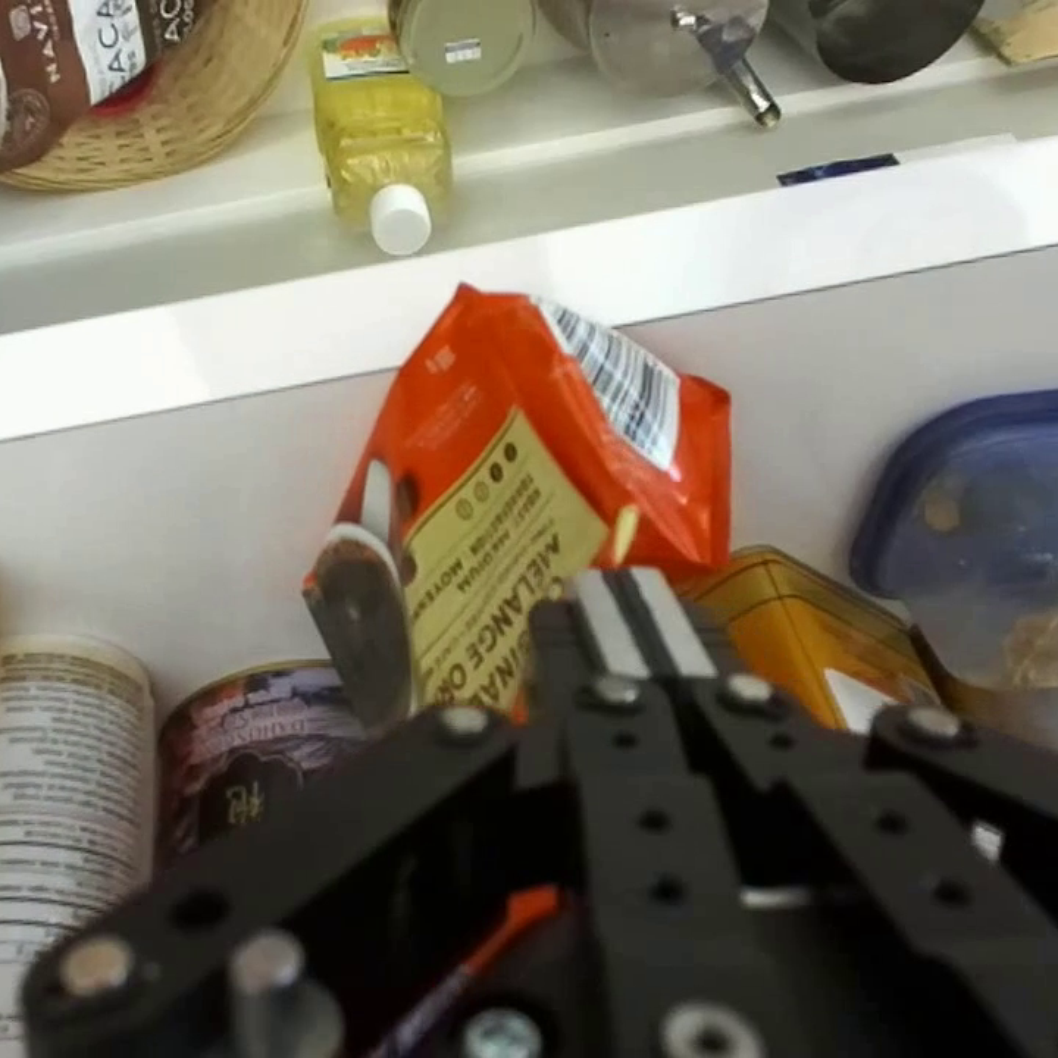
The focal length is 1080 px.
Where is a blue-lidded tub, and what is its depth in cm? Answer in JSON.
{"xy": [1041, 538], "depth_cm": 25.2}
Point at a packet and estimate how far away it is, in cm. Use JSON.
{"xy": [460, 504], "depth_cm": 20.9}
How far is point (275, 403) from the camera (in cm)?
24.2
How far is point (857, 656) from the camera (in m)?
0.289
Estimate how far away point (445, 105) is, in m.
0.652
